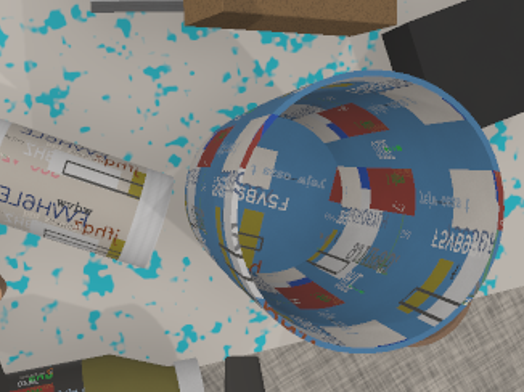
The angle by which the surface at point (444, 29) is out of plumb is 90°.
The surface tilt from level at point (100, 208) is 2°.
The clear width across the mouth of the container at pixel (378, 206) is 9.8 centimetres.
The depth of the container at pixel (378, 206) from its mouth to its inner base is 16.9 centimetres.
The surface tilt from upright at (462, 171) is 0°.
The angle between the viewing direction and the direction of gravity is 13°.
